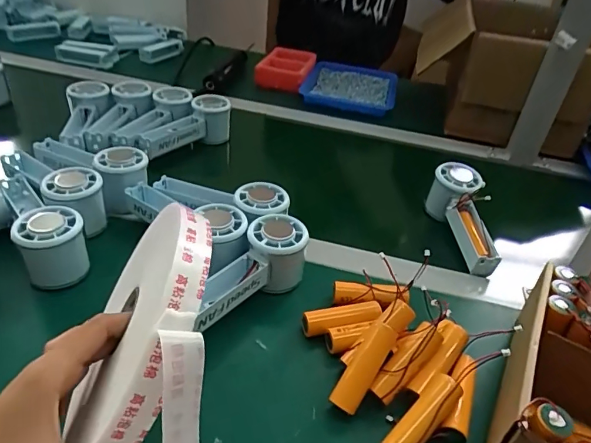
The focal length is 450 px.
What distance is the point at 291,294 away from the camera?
44.1 cm

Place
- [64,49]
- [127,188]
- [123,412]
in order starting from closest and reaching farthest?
[123,412] < [127,188] < [64,49]

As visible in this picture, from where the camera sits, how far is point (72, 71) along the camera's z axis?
2.861 ft

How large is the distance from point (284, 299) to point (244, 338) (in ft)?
0.20

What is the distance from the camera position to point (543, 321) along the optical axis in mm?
344

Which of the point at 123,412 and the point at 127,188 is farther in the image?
the point at 127,188

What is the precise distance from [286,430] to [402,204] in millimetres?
794

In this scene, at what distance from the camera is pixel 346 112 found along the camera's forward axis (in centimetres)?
84.7

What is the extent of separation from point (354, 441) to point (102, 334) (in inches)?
7.94

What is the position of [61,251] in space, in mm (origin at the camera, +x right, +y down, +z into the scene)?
(-204, 26, 392)

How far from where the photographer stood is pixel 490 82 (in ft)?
2.28

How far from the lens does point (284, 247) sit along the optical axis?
0.41 m

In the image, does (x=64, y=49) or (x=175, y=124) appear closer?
(x=175, y=124)

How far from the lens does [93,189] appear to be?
45.7 cm

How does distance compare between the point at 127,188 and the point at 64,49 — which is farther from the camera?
the point at 64,49

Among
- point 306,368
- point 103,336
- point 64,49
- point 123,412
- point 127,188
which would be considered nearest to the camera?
point 123,412

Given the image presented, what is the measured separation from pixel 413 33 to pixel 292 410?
1.11 meters

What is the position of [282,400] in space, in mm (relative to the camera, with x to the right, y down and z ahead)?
(-10, 142, 355)

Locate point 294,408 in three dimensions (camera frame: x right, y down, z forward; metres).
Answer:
(-0.001, 0.146, 0.350)

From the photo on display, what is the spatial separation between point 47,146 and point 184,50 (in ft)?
1.74

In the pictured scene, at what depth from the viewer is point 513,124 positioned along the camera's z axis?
0.72m

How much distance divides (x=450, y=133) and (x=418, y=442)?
575 mm

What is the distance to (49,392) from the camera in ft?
0.74
